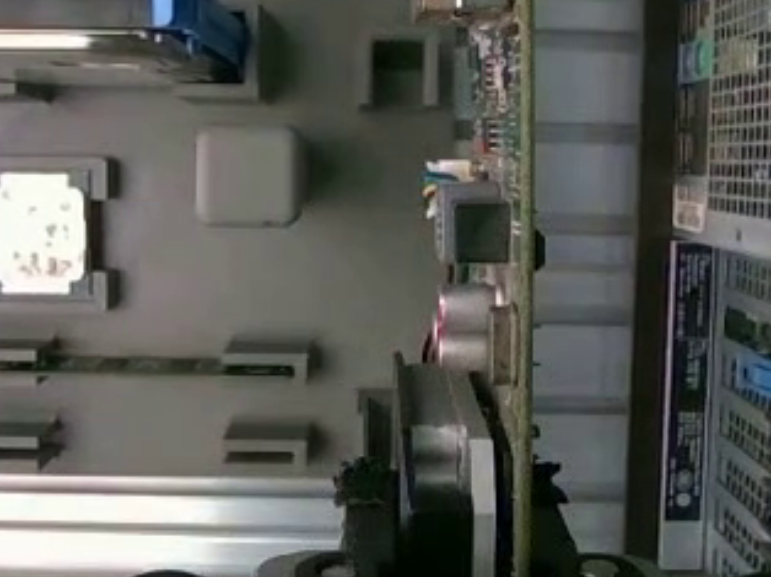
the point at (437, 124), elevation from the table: 0 cm
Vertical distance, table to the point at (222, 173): 14 cm
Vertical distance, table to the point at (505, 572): 30 cm
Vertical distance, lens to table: 41 cm
